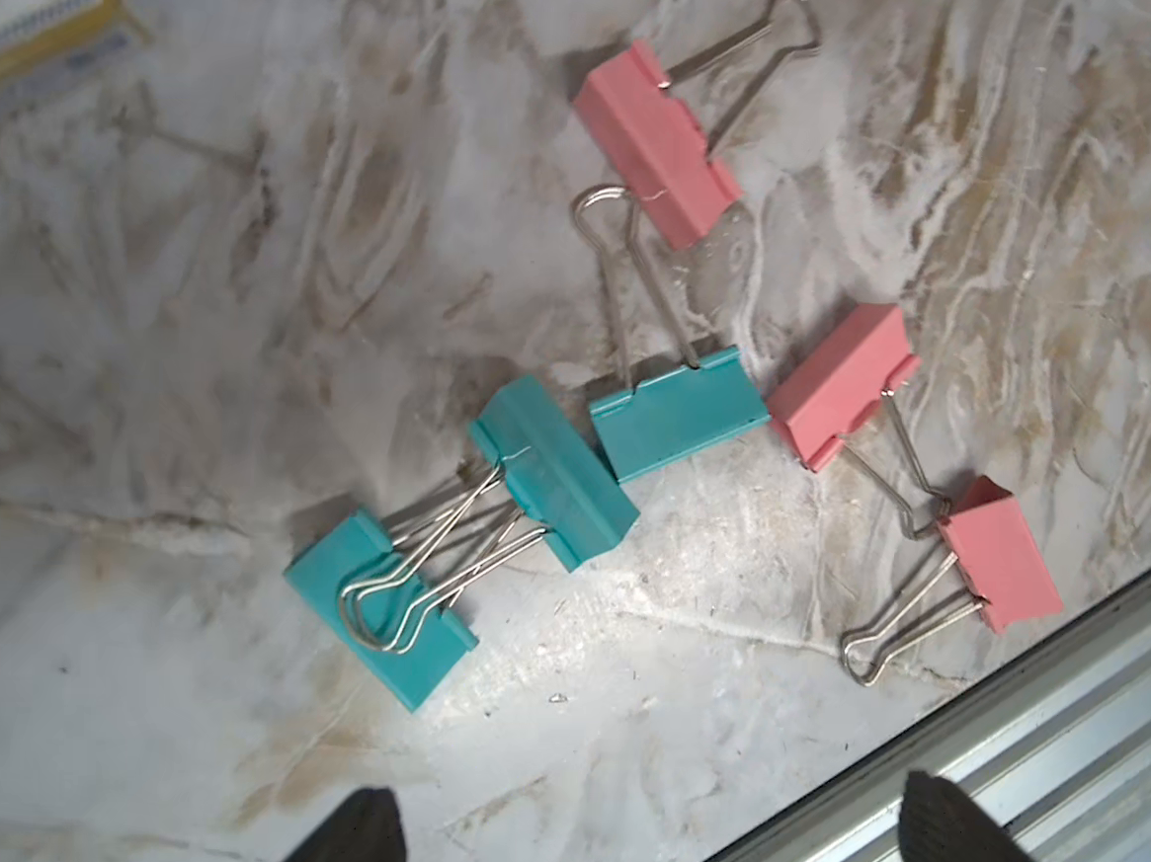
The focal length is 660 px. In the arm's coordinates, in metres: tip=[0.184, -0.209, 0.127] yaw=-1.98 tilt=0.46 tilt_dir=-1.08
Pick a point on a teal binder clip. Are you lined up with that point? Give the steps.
Teal binder clip: at (688, 408)
Spot straight below the gripper: (542, 567)
Error right in the image ≈ 0.043 m
Error up in the image ≈ 0.047 m
Image right, in the arm's axes = (cos(yaw), sin(yaw)) = (cos(-1.98), sin(-1.98)) = (-0.398, -0.917)
Image up, in the arm's axes = (-sin(yaw), cos(yaw)) = (0.917, -0.398)
Move = error right × image right + error up × image up = 0.043 × (-0.398, -0.917) + 0.047 × (0.917, -0.398) = (0.026, -0.058) m
Goal = tip + move = (0.184, -0.209) + (0.026, -0.058) = (0.210, -0.267) m
Length of the move = √(0.026² + (-0.058)²) = 0.064 m
Lined up (within 0.02 m)? 0.064 ≥ 0.02, so no
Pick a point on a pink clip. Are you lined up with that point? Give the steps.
Pink clip: at (859, 367)
Spot straight below the gripper: (542, 567)
Error right in the image ≈ 0.098 m
Error up in the image ≈ 0.058 m
Image right, in the arm's axes = (cos(yaw), sin(yaw)) = (cos(-1.98), sin(-1.98)) = (-0.398, -0.917)
Image up, in the arm's axes = (-sin(yaw), cos(yaw)) = (0.917, -0.398)
Move = error right × image right + error up × image up = 0.098 × (-0.398, -0.917) + 0.058 × (0.917, -0.398) = (0.014, -0.113) m
Goal = tip + move = (0.184, -0.209) + (0.014, -0.113) = (0.198, -0.322) m
Length of the move = √(0.014² + (-0.113)²) = 0.114 m
Lined up (within 0.02 m)? 0.114 ≥ 0.02, so no
